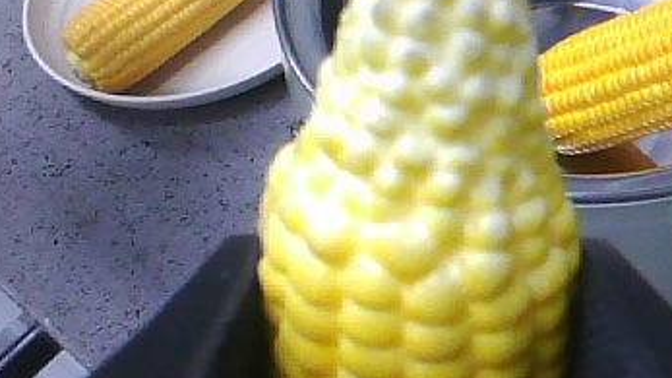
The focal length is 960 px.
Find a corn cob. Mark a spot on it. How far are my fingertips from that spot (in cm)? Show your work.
Where the fingertips would meet: at (422, 305), depth ≈ 12.0 cm
Corn cob: at (419, 220), depth ≈ 9.8 cm
Forward = object depth - fingertip depth = 9.8 - 12.0 = -2.2 cm
Right of the fingertips ≈ 0.0 cm
Down from the fingertips ≈ -1.4 cm
Distance = √(forward² + right² + down²) = √((-2.2)² + 0.0² + (-1.4)²) = 2.6 cm
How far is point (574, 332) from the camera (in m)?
0.107
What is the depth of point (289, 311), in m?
0.102
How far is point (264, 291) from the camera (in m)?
0.104
